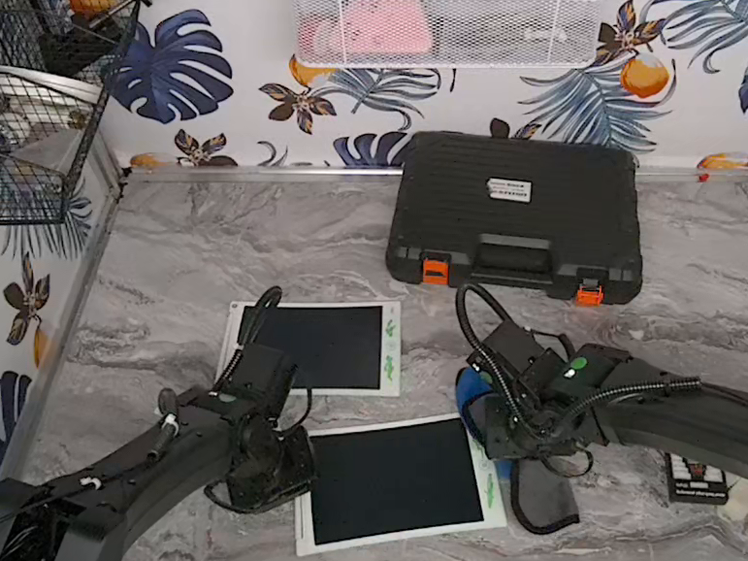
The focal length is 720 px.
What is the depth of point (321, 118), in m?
1.199
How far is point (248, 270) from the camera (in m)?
1.117
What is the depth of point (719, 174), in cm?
127.5
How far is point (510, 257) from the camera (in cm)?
106.7
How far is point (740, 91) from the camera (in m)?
1.152
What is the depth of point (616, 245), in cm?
107.9
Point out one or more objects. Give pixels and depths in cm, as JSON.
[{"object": "black wire basket", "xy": [0, 120], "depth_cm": 84.8}, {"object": "black plastic tool case", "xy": [494, 211], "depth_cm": 110.9}]
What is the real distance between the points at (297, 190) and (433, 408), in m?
0.464
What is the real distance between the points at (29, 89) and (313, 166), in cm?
54.1
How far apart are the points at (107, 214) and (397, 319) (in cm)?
57.2
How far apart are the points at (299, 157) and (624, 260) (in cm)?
58.8
